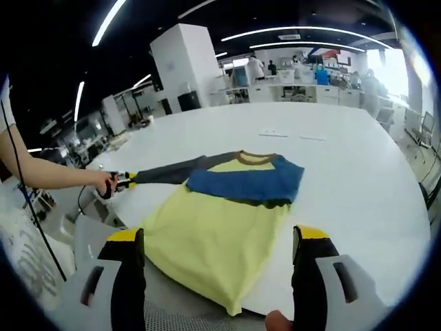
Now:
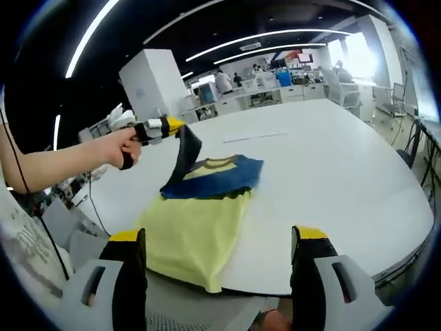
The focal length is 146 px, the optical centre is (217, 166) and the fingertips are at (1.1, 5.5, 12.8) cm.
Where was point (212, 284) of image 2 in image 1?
[235, 308]
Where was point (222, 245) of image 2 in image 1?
[252, 263]
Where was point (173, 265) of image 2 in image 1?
[192, 276]
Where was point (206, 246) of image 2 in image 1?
[233, 261]
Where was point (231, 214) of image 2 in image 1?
[265, 227]
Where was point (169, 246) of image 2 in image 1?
[188, 252]
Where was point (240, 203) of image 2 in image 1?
[277, 217]
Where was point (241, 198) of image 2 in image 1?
[279, 211]
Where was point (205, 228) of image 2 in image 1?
[234, 238]
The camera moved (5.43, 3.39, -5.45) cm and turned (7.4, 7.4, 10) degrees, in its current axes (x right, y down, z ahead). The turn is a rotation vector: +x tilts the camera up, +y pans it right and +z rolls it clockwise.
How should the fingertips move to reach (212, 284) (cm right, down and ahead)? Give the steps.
Same point in image 1: (235, 308)
Lens distortion: too large to triangulate
Depth by eye: about 17.1 cm
Right of the camera: about -0.8 cm
Down from the camera: about 18.3 cm
From the fingertips = (right, down, depth) - fingertips = (-0.8, 18.3, 17.1) - (1.1, 5.5, 12.8) = (-1.9, 12.8, 4.3) cm
Between the fingers? no
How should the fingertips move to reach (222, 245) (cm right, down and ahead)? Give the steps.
Same point in image 1: (252, 263)
Lens distortion: too large to triangulate
Depth by eye: about 24.1 cm
Right of the camera: about 0.9 cm
Down from the camera: about 14.5 cm
From the fingertips = (right, down, depth) - fingertips = (0.9, 14.5, 24.1) - (1.1, 5.5, 12.8) = (-0.2, 9.0, 11.3) cm
Between the fingers? no
